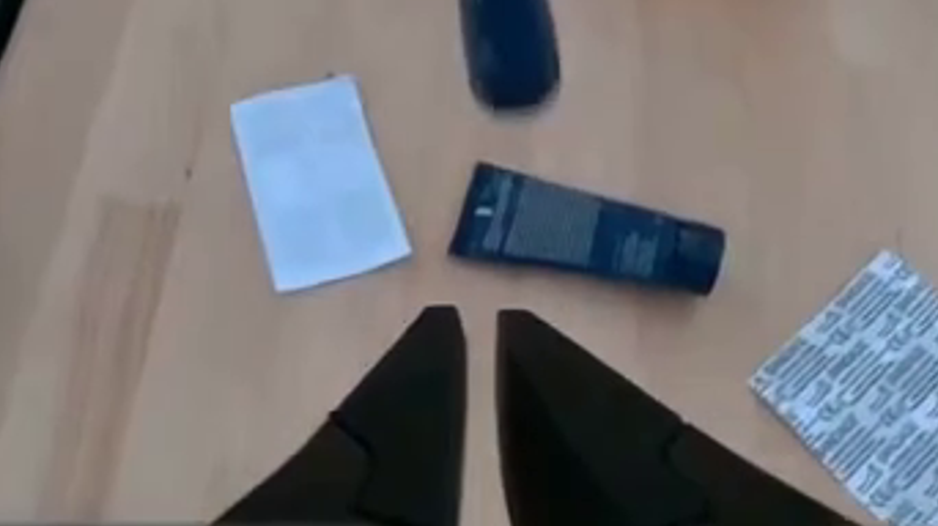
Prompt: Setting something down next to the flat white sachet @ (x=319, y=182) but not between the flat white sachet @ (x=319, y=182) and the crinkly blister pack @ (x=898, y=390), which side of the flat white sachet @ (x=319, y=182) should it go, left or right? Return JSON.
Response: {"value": "left"}

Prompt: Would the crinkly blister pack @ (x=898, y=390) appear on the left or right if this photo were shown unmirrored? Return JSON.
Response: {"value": "right"}

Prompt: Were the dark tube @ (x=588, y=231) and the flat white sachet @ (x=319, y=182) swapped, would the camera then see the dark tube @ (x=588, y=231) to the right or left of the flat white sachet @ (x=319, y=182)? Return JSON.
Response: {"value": "left"}

